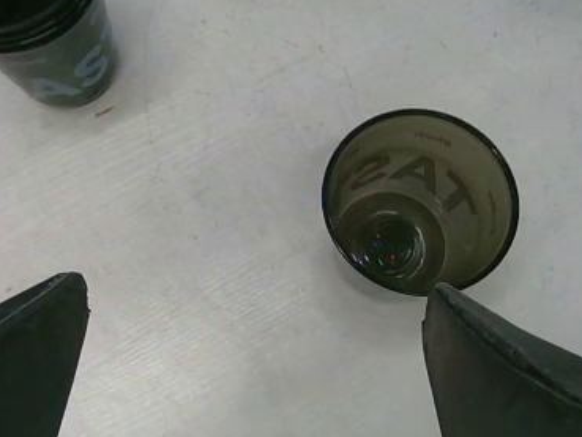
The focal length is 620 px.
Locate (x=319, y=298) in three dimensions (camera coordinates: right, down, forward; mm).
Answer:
(16, 47, 361)

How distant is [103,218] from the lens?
1.223 feet

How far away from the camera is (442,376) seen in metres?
0.133

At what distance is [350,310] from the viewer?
0.360 m

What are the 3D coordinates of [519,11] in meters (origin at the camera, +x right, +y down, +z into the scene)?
(0.153, -0.138, 0.418)

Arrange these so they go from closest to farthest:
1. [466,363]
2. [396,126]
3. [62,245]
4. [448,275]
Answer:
[466,363]
[396,126]
[448,275]
[62,245]

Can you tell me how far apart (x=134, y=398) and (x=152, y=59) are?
21.3 cm

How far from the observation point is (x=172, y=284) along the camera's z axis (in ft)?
1.189

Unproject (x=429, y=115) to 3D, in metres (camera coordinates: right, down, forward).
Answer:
(0.064, -0.047, 0.289)

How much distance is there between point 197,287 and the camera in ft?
1.188

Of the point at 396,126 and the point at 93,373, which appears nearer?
the point at 396,126

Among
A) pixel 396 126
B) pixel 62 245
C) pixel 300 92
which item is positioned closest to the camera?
pixel 396 126

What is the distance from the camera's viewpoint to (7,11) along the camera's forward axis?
35.6 centimetres

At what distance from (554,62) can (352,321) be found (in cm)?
21.6

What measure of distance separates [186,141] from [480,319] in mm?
298

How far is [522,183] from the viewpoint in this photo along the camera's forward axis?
1.256 feet

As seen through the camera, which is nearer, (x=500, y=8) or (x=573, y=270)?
(x=573, y=270)

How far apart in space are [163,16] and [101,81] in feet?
0.225

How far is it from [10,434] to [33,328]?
20 mm

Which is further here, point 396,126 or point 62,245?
point 62,245

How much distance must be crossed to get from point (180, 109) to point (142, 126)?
2.6 cm

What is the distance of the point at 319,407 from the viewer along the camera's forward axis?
0.345m

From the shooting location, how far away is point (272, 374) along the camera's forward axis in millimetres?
349
